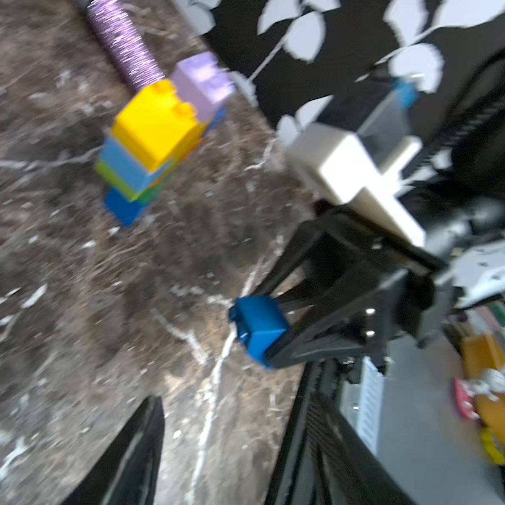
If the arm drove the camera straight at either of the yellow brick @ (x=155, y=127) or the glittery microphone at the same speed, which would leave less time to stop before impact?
The yellow brick

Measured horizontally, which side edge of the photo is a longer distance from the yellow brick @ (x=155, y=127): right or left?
Right

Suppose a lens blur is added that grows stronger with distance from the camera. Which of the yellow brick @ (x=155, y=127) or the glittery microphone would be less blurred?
The yellow brick

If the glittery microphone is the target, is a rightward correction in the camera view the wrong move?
Yes

